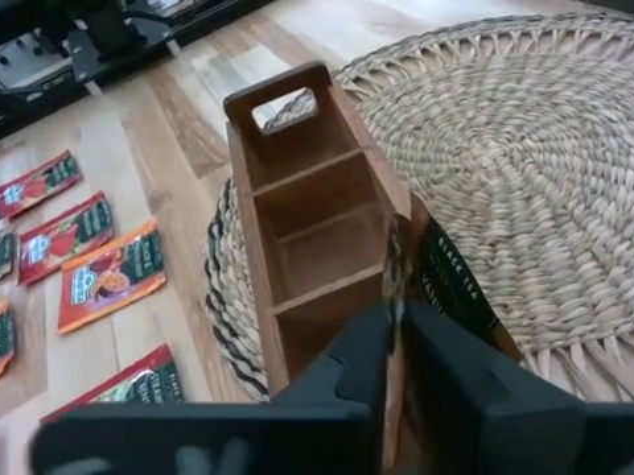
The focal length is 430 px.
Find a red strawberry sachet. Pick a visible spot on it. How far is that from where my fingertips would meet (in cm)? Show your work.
Where the fingertips would meet: at (397, 313), depth ≈ 10.9 cm
Red strawberry sachet: at (79, 230), depth ≈ 33.3 cm
Forward = object depth − fingertip depth = 33.3 − 10.9 = 22.4 cm
Right of the fingertips ≈ -22.6 cm
Down from the fingertips ≈ -2.7 cm
Straight-line distance = √(forward² + right² + down²) = √(22.4² + (-22.6)² + (-2.7)²) = 31.9 cm
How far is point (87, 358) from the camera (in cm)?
25.3
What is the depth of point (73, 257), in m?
0.316
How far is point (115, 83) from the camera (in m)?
0.517
